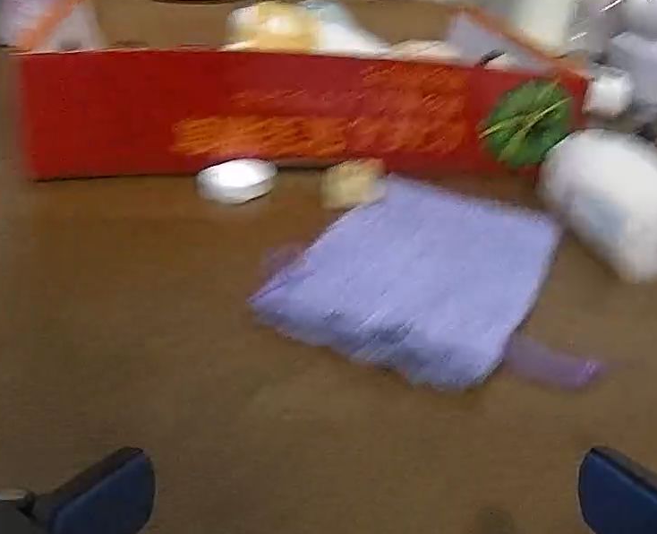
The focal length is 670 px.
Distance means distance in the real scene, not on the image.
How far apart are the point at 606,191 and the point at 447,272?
105 mm

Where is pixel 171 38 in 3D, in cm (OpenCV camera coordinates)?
(-13.1, -18.8, 51.8)

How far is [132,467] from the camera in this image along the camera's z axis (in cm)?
12.7

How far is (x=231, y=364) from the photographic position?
0.749 feet

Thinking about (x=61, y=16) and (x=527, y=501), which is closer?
(x=527, y=501)

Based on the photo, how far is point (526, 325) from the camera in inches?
10.31

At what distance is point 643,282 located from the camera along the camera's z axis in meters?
0.303

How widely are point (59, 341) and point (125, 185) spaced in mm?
131

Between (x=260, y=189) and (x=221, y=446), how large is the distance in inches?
6.75

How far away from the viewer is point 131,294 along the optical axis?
25.9cm

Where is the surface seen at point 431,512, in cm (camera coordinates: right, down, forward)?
(2.9, 7.0, 18.0)

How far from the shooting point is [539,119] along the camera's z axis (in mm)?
377

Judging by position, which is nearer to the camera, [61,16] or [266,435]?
[266,435]

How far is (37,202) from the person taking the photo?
31.8 centimetres

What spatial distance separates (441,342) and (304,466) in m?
0.072

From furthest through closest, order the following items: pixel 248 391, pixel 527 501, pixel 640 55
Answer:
pixel 640 55 → pixel 248 391 → pixel 527 501

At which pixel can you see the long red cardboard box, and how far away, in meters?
(286, 124), 0.349 meters

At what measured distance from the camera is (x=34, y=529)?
8.2 centimetres
